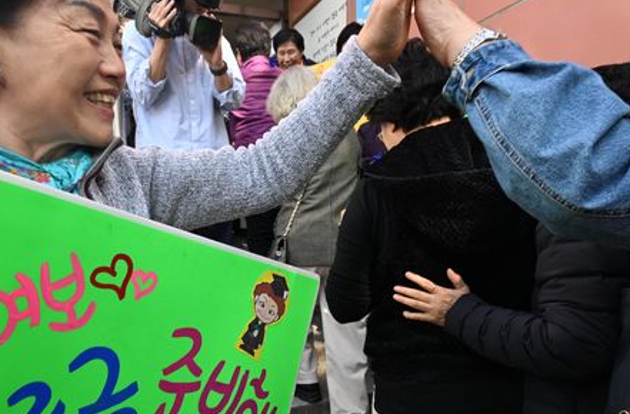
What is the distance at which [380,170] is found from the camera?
4.42ft

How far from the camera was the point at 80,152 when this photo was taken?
0.94 metres

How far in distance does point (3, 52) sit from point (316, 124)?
0.55 metres

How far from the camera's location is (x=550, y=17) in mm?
2724

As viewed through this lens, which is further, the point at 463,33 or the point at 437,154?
the point at 437,154

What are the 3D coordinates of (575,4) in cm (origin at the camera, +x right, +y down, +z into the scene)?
(127, -98, 257)

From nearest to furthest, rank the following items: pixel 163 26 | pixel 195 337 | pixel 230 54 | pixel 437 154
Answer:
pixel 195 337, pixel 437 154, pixel 163 26, pixel 230 54

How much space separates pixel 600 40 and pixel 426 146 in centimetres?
166

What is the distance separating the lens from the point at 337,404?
2.53m

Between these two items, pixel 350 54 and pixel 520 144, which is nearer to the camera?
pixel 520 144

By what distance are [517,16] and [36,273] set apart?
9.81ft

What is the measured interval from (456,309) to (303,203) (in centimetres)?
138

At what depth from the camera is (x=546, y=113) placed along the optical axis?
2.27 ft

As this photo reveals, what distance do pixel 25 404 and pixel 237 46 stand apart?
11.2 feet

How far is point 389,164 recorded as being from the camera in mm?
1339

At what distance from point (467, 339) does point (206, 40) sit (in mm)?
1809

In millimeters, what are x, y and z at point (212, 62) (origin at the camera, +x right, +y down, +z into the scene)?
(-513, -717, 2601)

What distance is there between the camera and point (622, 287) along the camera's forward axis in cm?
111

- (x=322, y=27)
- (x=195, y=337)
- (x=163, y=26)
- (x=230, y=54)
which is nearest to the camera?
(x=195, y=337)

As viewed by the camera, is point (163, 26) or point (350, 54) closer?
point (350, 54)

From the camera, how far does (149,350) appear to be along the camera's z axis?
726 mm

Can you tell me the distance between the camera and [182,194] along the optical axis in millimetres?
1054

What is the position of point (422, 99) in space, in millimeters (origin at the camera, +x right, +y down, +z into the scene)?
(291, -290, 1413)
